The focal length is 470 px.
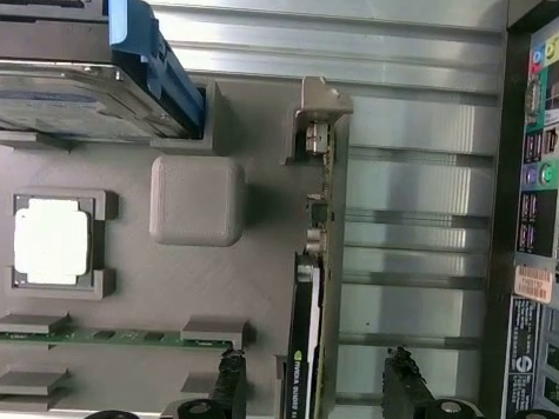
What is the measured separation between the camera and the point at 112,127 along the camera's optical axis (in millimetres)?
235

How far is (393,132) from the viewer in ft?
0.963

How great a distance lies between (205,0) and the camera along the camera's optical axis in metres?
0.295

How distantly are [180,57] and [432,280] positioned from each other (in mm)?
214

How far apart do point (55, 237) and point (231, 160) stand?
17.1 centimetres

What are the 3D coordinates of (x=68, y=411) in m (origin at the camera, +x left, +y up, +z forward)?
(0.134, -0.129, 0.293)

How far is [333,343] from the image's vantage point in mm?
286

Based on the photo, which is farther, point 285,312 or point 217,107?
point 285,312

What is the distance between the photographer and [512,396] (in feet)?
0.911

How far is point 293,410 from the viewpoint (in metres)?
0.217

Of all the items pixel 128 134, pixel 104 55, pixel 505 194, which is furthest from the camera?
pixel 505 194

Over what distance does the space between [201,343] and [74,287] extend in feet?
0.274

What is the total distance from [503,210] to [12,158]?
30.2 centimetres

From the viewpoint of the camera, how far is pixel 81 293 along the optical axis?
0.277 meters

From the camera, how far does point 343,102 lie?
0.169 m

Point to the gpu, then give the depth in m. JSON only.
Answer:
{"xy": [307, 339], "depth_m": 0.213}

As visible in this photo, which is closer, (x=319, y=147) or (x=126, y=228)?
(x=319, y=147)

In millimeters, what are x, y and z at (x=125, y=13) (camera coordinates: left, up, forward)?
(42, 54, 130)
